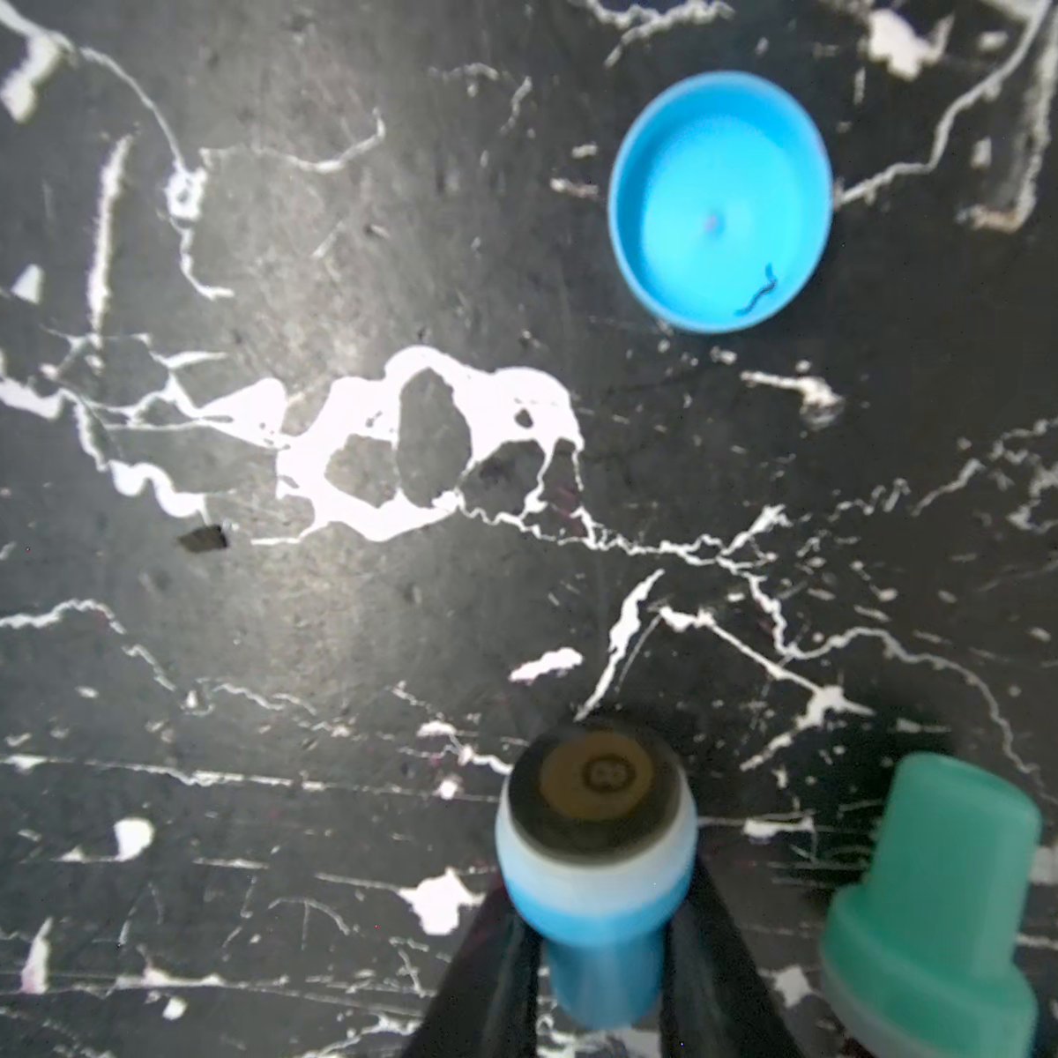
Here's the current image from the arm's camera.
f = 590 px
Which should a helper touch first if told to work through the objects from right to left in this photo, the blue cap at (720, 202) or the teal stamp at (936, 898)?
The teal stamp

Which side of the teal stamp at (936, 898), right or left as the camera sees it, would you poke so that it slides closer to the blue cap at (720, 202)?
Right

